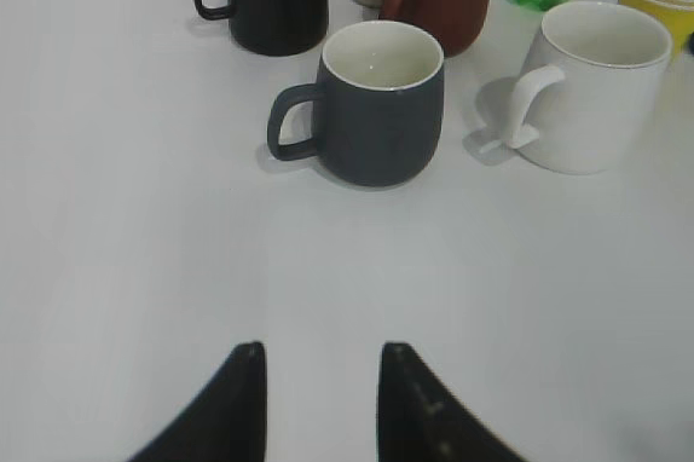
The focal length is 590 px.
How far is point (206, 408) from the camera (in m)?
0.090
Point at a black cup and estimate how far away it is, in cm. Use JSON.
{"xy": [382, 102], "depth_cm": 35.4}
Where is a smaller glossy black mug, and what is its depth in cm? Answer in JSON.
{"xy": [277, 4], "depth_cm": 48.7}
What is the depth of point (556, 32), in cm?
41.2
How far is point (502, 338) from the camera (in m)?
0.325
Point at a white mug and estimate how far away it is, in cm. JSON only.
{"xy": [593, 84], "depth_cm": 36.8}
